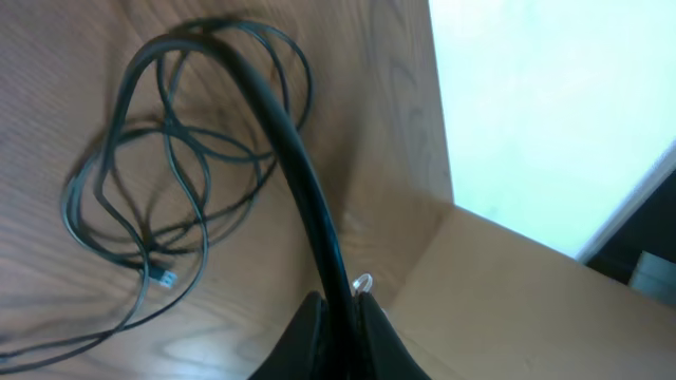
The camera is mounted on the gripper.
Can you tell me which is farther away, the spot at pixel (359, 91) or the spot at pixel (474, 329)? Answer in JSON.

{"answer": "spot at pixel (474, 329)"}

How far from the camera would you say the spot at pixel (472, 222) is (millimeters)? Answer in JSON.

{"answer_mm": 1025}

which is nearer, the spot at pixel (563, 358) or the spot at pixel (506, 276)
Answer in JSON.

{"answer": "spot at pixel (563, 358)"}

